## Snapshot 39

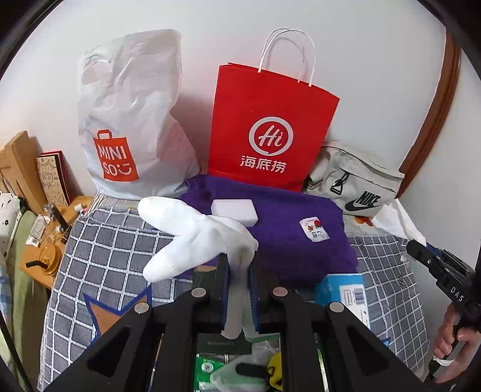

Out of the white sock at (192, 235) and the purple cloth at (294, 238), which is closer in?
the white sock
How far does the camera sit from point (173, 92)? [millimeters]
around 218 millimeters
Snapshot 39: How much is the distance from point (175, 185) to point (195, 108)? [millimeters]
around 196 millimeters
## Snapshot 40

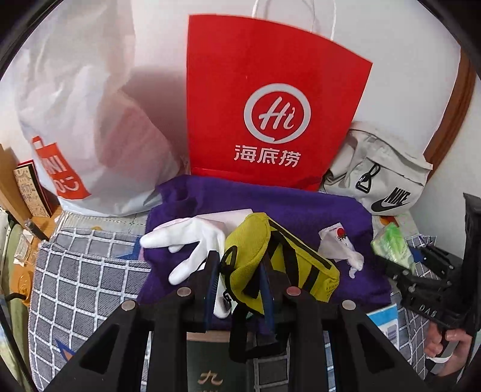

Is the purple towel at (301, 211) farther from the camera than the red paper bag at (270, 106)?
yep
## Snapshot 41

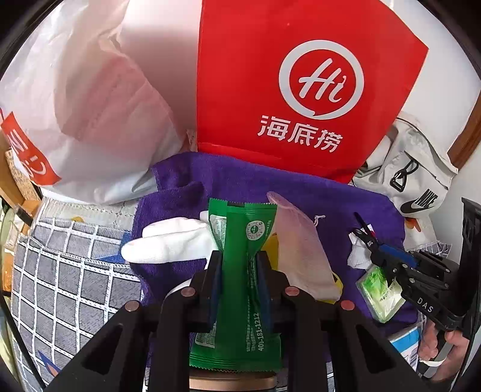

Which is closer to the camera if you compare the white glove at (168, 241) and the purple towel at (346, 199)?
the white glove
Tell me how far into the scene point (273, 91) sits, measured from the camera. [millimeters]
around 142 millimeters
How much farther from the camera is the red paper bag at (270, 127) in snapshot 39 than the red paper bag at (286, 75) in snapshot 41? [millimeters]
188 millimeters
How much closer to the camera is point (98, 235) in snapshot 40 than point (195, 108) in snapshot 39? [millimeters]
154 millimeters
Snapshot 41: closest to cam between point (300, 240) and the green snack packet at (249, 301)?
the green snack packet at (249, 301)
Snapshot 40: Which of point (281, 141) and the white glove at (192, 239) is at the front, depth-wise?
the white glove at (192, 239)
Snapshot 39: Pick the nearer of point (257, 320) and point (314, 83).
point (257, 320)
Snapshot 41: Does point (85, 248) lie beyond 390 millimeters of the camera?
nope
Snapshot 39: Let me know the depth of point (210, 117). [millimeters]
around 400 millimeters
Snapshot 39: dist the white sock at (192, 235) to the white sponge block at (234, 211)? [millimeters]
around 240 millimeters
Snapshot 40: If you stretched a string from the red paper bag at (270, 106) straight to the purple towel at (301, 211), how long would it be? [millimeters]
around 185 millimeters
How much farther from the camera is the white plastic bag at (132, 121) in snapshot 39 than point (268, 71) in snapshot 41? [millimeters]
87 millimeters
